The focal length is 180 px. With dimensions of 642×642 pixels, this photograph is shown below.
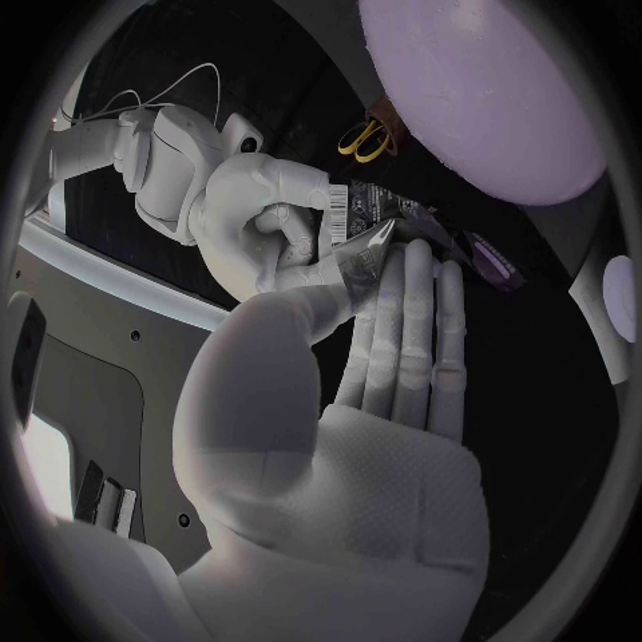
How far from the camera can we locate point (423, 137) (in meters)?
0.075

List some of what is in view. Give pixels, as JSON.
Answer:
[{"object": "yellow-handled scissors", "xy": [359, 138]}, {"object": "silver packet", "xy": [388, 225]}]

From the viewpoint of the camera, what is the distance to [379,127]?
0.233 m

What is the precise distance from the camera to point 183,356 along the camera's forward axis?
3.731 ft

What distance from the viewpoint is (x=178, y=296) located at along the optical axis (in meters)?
1.245

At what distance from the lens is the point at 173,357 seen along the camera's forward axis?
41.86 inches

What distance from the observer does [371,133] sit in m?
0.240
